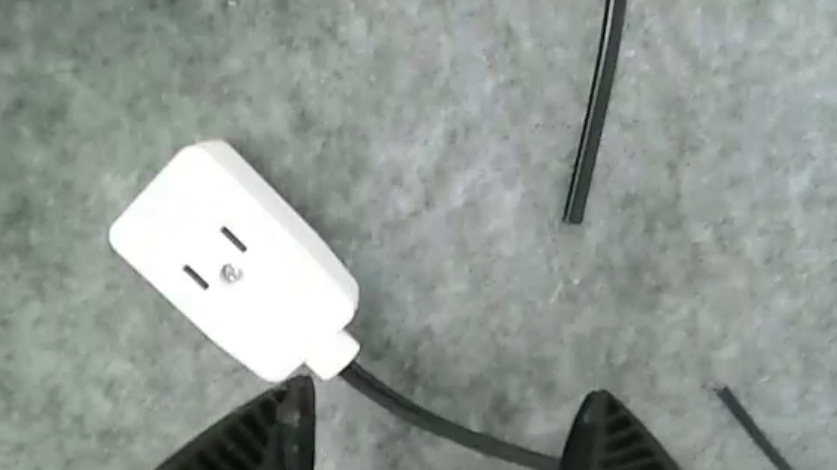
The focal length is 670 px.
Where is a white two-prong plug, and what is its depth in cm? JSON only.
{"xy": [208, 233], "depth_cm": 14.1}
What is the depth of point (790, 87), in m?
0.186
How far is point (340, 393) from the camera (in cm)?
17.7
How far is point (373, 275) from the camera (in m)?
0.172
